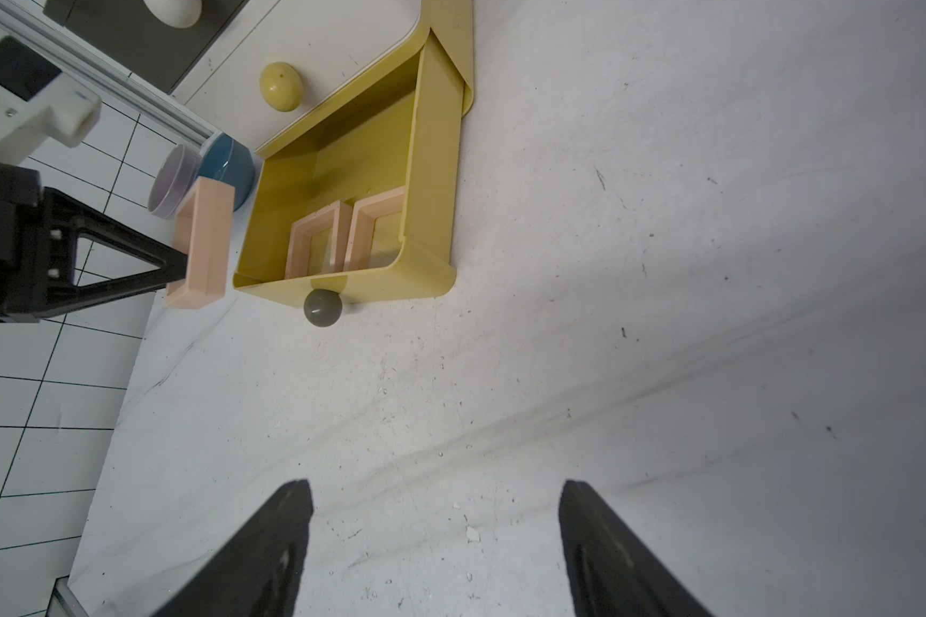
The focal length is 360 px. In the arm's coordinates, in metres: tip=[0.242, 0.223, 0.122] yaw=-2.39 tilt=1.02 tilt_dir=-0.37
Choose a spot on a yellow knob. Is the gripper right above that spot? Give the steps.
Yellow knob: at (278, 78)
Where the gripper would land: (565, 486)
Offset right in the picture: about -0.122 m
Offset up in the picture: about 0.231 m
Picture right, in the arm's axes = (cos(yaw), sin(yaw)) = (cos(-2.39), sin(-2.39)) = (-0.731, -0.683)
Picture up, in the arm's axes = (-sin(yaw), cos(yaw)) = (0.683, -0.731)
Move = offset right * picture right + offset up * picture up = -0.122 * (-0.731, -0.683) + 0.231 * (0.683, -0.731) = (0.247, -0.086) m
Target = tip + move = (0.242, 0.223) + (0.247, -0.086) = (0.489, 0.137) m
Length of the move = sqrt(0.247^2 + (-0.086)^2) = 0.262 m
Lined up (within 0.02 m)? 0.262 >= 0.02, so no
